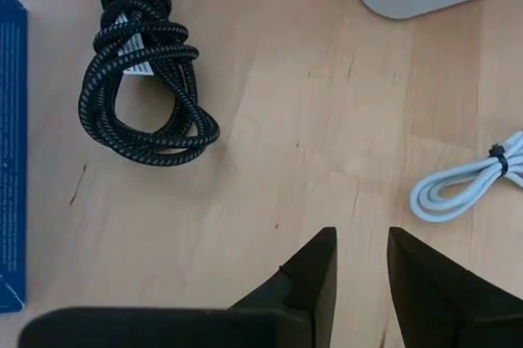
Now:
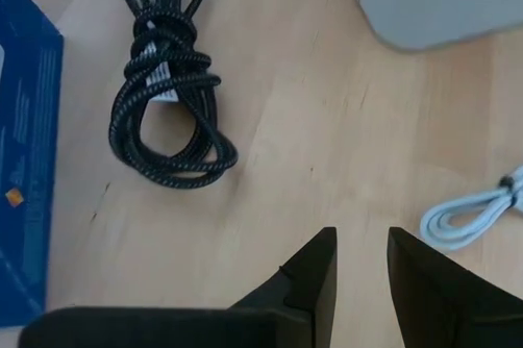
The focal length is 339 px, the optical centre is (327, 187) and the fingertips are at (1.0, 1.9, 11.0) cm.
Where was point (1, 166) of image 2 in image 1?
out of view
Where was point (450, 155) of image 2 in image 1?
[439, 125]
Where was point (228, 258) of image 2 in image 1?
[214, 238]
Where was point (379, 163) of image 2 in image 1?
[367, 135]
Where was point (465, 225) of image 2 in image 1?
[455, 196]
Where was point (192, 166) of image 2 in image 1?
[170, 142]
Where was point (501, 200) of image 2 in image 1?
[492, 170]
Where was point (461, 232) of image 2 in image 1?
[452, 203]
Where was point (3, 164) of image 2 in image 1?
out of view
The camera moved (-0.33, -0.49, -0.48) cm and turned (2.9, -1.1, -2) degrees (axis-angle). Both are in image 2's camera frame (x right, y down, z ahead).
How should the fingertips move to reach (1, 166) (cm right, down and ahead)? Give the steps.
In image 1: out of view, so can't triangulate
Depth ≈ 14.6 cm
Right of the camera ≈ -14.3 cm
Down from the camera ≈ -0.9 cm
Offset = (right, down, depth) − fingertips = (-14.3, -0.9, 14.6) − (1.0, 1.9, 11.0) = (-15.3, -2.8, 3.6) cm
Between the fingers? no
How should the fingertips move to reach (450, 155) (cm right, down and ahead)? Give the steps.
In image 1: (439, 125)
Lens distortion: small
Corrected for the turn = (439, 125) rotated by (-2.9, 1.1, 2) degrees = (447, 146)
Disparity in y = 146 − 155 = -9 px, too small to triangulate
Depth ≈ 20.1 cm
Right of the camera = (x − centre x) × depth ÷ focal length = (450 − 327) × 20.1 ÷ 339 = 7.3 cm
Down from the camera = (y − centre y) × depth ÷ focal length = (155 − 187) × 20.1 ÷ 339 = -1.9 cm
Offset = (right, down, depth) − fingertips = (7.3, -1.9, 20.1) − (1.0, 1.9, 11.0) = (6.3, -3.8, 9.1) cm
Between the fingers? no
